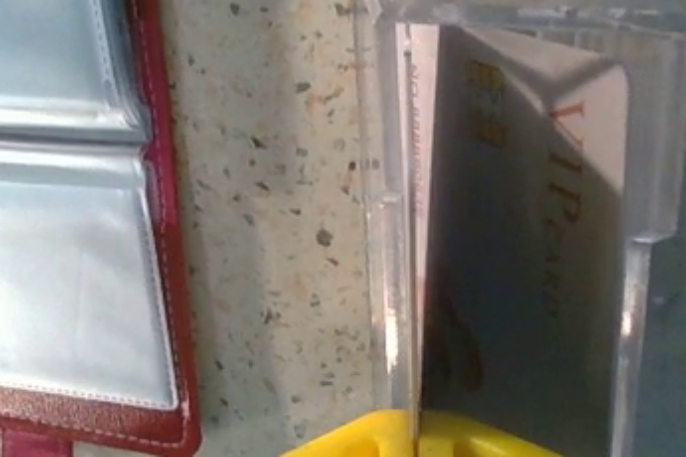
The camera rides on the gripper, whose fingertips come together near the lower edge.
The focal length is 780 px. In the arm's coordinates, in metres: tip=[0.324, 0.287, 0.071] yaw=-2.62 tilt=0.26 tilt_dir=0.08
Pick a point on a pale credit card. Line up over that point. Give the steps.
Pale credit card: pixel (563, 175)
Spot straight below the gripper: (447, 364)
Error right in the image ≈ 0.015 m
Error up in the image ≈ 0.030 m
Image right, in the arm's axes = (cos(yaw), sin(yaw)) = (cos(-2.62), sin(-2.62)) = (-0.867, -0.498)
Image up, in the arm's axes = (-sin(yaw), cos(yaw)) = (0.498, -0.867)
Move = error right * image right + error up * image up = 0.015 * (-0.867, -0.498) + 0.030 * (0.498, -0.867) = (0.002, -0.033) m
Target = tip + move = (0.324, 0.287) + (0.002, -0.033) = (0.326, 0.254) m
Length of the move = sqrt(0.002^2 + (-0.033)^2) = 0.033 m
Lined up before the move (within 0.02 m)? 0.033 >= 0.02, so no
